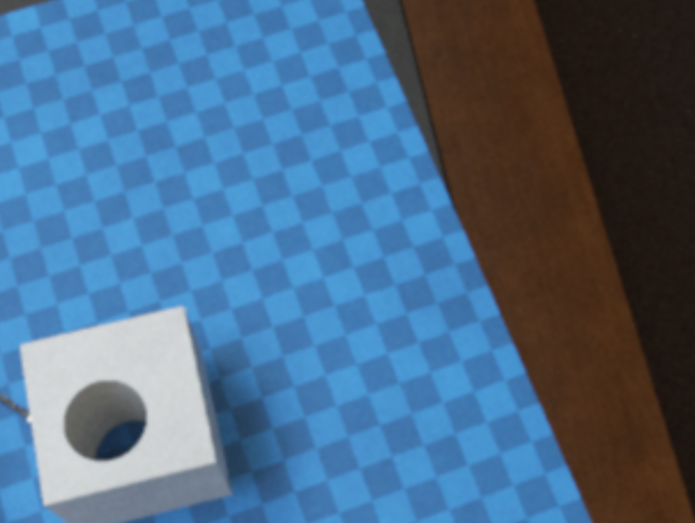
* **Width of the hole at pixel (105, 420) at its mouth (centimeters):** 3.4 centimetres
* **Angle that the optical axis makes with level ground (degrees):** 67°
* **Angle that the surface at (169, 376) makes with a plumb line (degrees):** 90°
